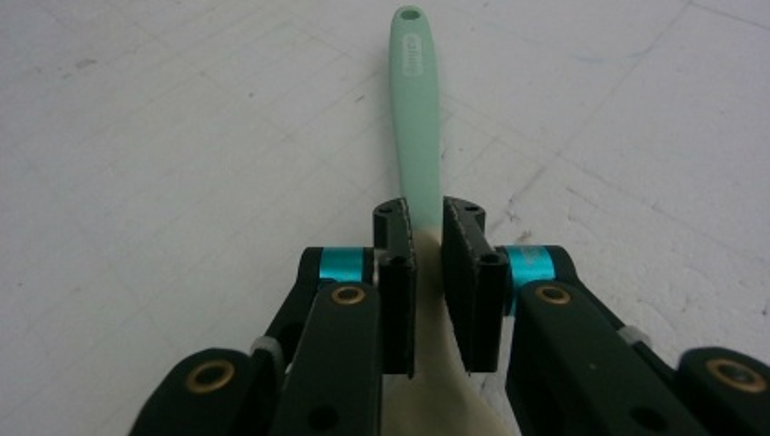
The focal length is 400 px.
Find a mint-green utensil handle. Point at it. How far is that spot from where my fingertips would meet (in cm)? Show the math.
Where the fingertips would meet: pixel (416, 240), depth: about 11.2 cm
Mint-green utensil handle: pixel (413, 55), depth: about 15.4 cm
Ahead = object depth - fingertip depth = 15.4 - 11.2 = 4.2 cm
Right of the fingertips: about 0.2 cm
Down from the fingertips: about -7.0 cm
Distance = sqrt(ahead^2 + right^2 + down^2) = sqrt(4.2^2 + 0.2^2 + (-7.0)^2) = 8.2 cm
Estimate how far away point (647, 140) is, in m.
0.144
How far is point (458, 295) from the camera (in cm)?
8.6
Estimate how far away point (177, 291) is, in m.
0.117
